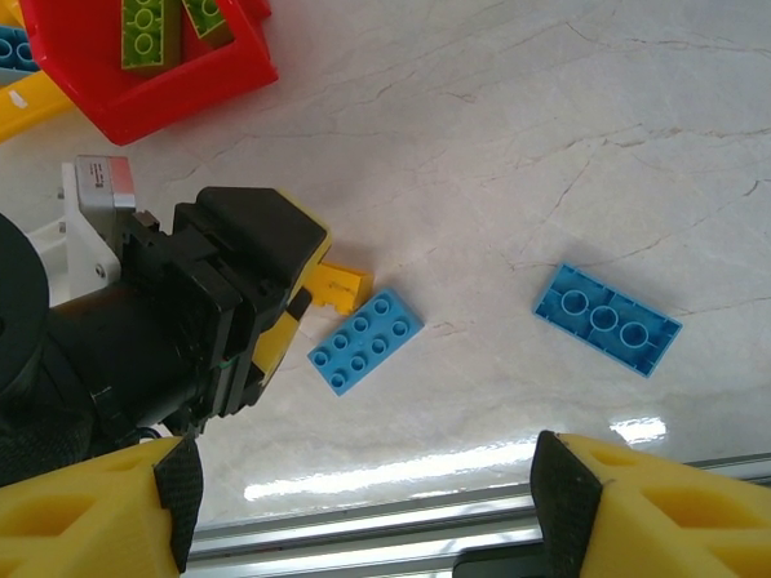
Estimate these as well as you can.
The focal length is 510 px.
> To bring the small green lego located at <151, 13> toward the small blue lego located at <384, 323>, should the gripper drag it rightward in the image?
Yes.
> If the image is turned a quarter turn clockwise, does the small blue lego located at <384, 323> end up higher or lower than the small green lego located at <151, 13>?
Lower.
